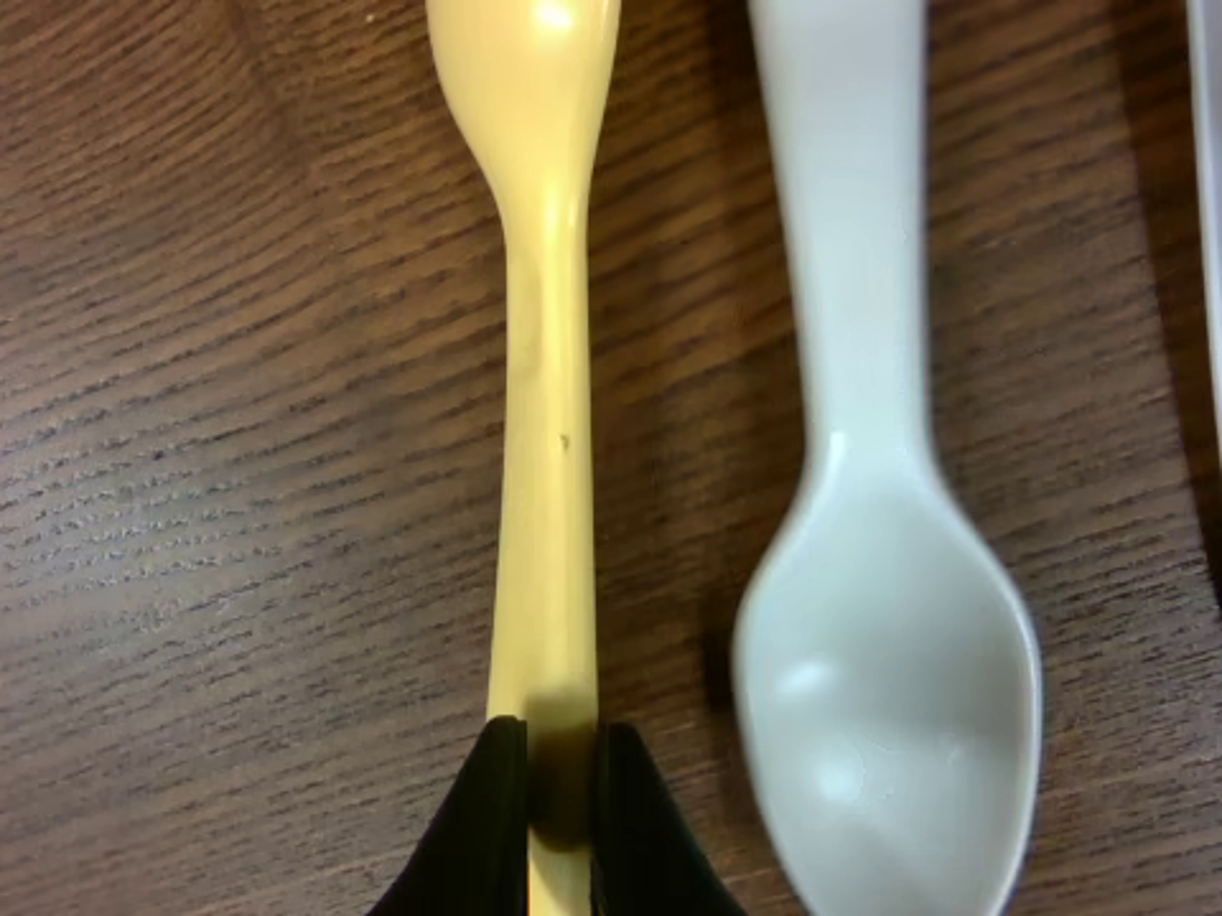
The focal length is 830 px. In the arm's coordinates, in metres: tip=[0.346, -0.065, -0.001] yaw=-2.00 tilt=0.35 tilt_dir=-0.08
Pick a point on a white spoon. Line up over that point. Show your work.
White spoon: pixel (887, 675)
Where the gripper would land: (572, 709)
Offset right in the picture: about 0.038 m
Offset up in the picture: about 0.008 m
Picture right, in the arm's axes = (cos(yaw), sin(yaw)) = (cos(-2.00), sin(-2.00)) = (-0.416, -0.909)
Picture up, in the arm's axes = (-sin(yaw), cos(yaw)) = (0.909, -0.416)
Move = offset right * picture right + offset up * picture up = 0.038 * (-0.416, -0.909) + 0.008 * (0.909, -0.416) = (-0.009, -0.038) m
New position = tip + move = (0.346, -0.065) + (-0.009, -0.038) = (0.337, -0.103) m
Distance to move = sqrt((-0.009)^2 + (-0.038)^2) = 0.039 m
Lined up before moving (within 0.02 m)? 0.039 >= 0.02, so no
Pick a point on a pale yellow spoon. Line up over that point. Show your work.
Pale yellow spoon: pixel (520, 49)
Where the gripper would land: (572, 709)
Offset right in the picture: about -0.006 m
Offset up in the picture: about 0.080 m
Picture right, in the arm's axes = (cos(yaw), sin(yaw)) = (cos(-2.00), sin(-2.00)) = (-0.416, -0.909)
Picture up, in the arm's axes = (-sin(yaw), cos(yaw)) = (0.909, -0.416)
Move = offset right * picture right + offset up * picture up = -0.006 * (-0.416, -0.909) + 0.080 * (0.909, -0.416) = (0.075, -0.028) m
New position = tip + move = (0.346, -0.065) + (0.075, -0.028) = (0.421, -0.093) m
Distance to move = sqrt(0.075^2 + (-0.028)^2) = 0.080 m
Lined up before moving (within 0.02 m)? 0.080 >= 0.02, so no
